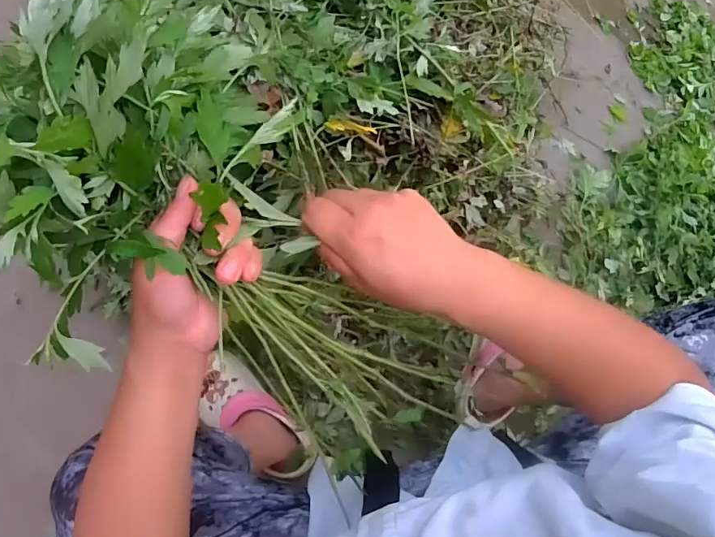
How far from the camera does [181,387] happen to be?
0.978 feet

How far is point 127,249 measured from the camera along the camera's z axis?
0.802 feet

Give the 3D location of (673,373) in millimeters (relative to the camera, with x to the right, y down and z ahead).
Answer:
(230, 78, 303)

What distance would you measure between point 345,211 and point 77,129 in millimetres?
174

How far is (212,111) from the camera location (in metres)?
0.279

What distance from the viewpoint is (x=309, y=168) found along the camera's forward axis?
1.619 ft

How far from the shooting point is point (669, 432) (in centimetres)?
25.7

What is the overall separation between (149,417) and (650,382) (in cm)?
32.7

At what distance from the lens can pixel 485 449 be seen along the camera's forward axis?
406 millimetres

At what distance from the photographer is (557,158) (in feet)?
2.984

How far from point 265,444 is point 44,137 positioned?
0.576 m

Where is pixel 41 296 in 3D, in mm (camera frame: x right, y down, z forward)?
(-575, 57, 780)

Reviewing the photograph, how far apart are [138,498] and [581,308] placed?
1.001 feet

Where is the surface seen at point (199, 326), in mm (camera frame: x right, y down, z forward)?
(-98, 37, 298)

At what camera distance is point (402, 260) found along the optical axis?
315mm

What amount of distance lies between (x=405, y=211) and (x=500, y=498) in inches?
7.59

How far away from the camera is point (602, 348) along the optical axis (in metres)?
0.282
